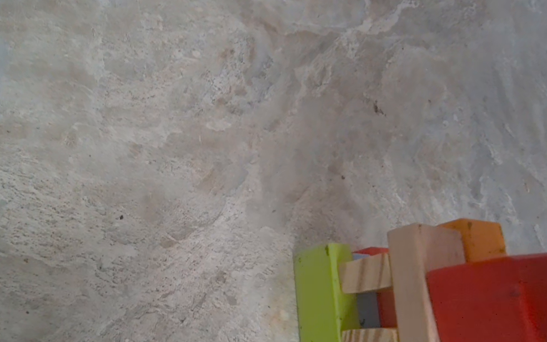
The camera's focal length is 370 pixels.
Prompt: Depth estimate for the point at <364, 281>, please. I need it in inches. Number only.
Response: 7.5

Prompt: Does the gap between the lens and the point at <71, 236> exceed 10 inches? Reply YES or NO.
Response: NO.

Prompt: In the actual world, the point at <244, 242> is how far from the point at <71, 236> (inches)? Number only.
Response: 3.8

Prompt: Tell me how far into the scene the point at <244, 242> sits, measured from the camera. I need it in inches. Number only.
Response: 8.4

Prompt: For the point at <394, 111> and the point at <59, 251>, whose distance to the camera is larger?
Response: point at <394, 111>

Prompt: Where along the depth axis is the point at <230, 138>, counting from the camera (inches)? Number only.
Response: 9.2

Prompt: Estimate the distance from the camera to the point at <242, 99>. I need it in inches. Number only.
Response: 9.9

